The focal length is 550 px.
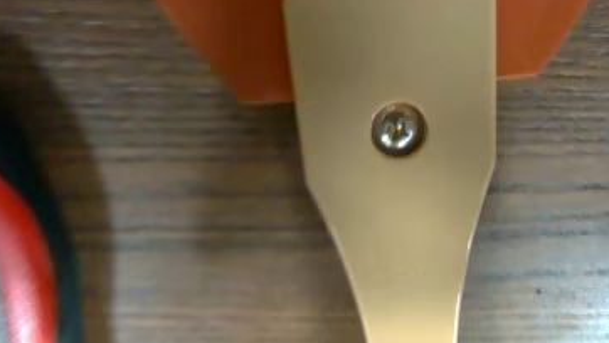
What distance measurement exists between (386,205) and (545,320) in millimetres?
56

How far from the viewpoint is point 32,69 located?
110mm

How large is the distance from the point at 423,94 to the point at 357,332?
6.0 centimetres

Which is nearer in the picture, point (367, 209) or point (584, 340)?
point (367, 209)

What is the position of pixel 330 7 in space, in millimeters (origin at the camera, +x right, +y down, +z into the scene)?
(4, -26, 87)

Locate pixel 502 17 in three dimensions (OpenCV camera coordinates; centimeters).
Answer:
(3.3, -2.6, 8.8)

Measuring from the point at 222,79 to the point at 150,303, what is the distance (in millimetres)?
56

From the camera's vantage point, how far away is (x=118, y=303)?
124 mm

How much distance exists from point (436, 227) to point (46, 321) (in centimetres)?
7.7

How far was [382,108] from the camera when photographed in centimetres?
9.1

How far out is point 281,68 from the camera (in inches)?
3.65

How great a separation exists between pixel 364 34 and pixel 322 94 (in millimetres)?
12

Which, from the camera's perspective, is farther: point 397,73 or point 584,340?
point 584,340

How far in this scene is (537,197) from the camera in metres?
0.11

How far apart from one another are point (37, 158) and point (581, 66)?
10.9 centimetres

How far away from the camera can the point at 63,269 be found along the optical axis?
0.11 metres

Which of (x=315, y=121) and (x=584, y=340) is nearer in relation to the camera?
(x=315, y=121)

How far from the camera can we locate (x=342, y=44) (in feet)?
0.29

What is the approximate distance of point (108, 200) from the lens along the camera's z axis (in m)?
0.12

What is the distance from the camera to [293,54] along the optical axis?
89 mm

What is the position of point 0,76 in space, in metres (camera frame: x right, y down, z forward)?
(-0.056, -0.018, 0.111)
